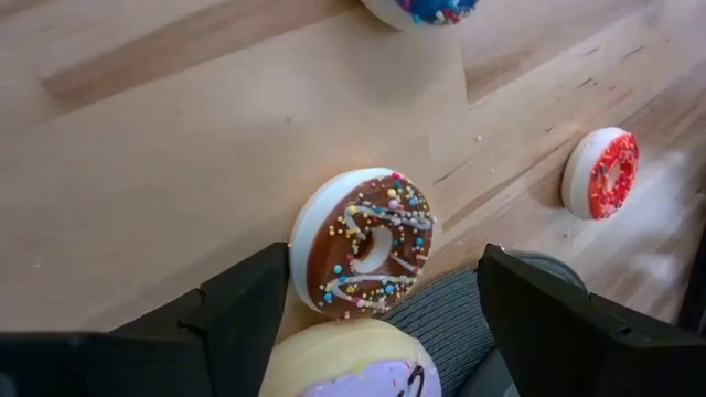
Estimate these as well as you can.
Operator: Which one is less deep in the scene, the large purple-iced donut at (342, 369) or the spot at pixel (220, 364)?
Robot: The closer one is the spot at pixel (220, 364).
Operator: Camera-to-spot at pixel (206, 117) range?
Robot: It's about 8.3 centimetres away.
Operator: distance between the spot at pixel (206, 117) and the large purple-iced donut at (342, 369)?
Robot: That's roughly 7.5 centimetres.
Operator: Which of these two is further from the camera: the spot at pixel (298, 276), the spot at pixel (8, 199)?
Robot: It's the spot at pixel (298, 276).
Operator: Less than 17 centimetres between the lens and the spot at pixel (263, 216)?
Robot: yes
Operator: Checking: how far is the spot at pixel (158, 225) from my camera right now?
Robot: 8.5 centimetres from the camera.
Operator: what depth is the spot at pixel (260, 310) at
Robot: 8.1 centimetres or so.
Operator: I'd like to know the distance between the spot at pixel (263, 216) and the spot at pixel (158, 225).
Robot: 2.6 centimetres or so.
